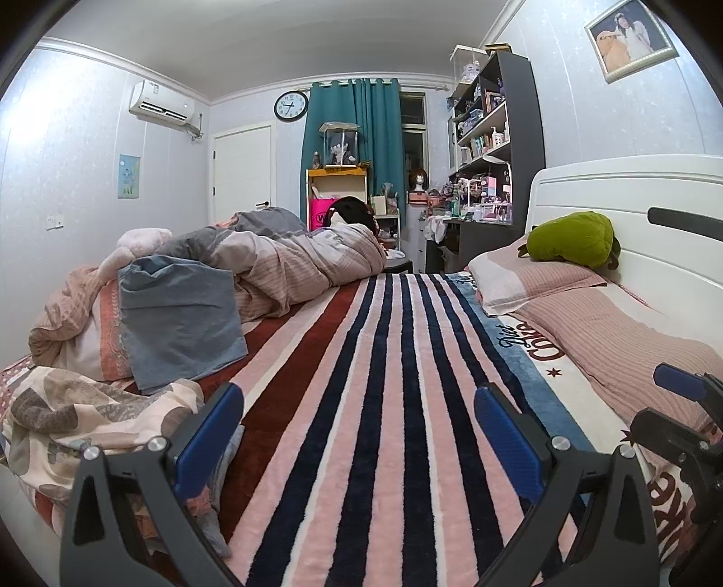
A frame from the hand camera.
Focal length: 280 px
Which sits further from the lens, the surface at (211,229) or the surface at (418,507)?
the surface at (211,229)
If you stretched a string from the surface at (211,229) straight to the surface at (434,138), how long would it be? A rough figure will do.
3.0 m
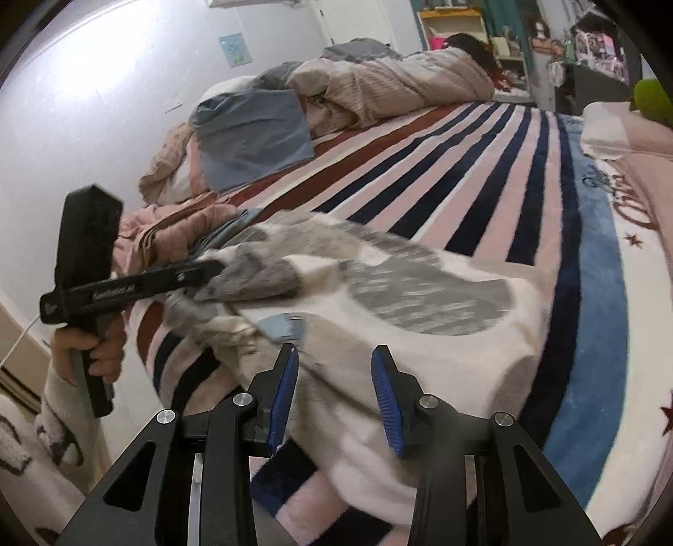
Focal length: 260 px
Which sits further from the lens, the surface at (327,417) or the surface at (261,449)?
the surface at (327,417)
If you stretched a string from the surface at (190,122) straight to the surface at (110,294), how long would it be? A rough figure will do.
0.7 m
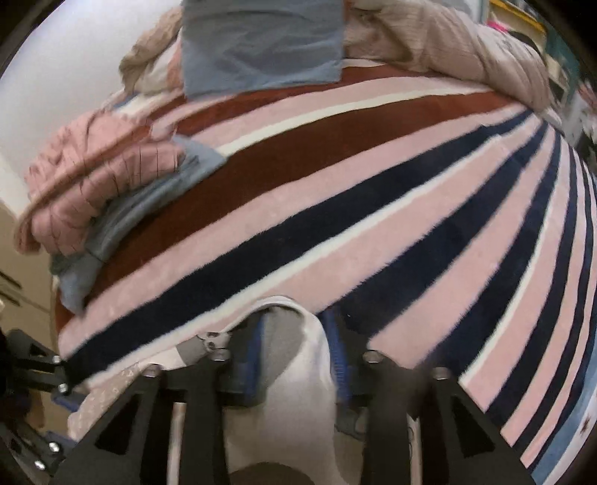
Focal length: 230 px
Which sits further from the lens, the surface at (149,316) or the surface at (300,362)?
the surface at (149,316)
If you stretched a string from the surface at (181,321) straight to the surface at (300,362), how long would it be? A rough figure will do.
0.1 m
